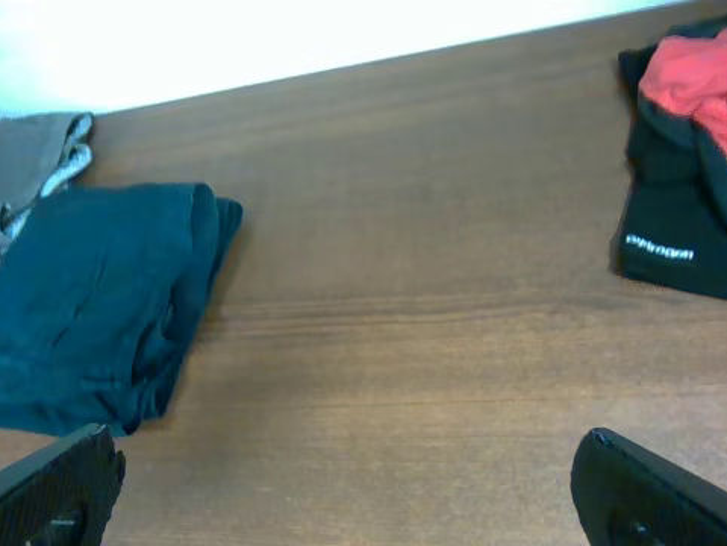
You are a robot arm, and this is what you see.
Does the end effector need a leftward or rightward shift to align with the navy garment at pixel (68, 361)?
Left.
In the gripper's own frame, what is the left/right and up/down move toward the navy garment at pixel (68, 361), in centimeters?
25.7 cm left, 19.1 cm down.
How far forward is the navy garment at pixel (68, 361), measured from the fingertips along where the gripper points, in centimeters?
Around 30.1 cm.
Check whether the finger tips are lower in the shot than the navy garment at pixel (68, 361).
Yes.
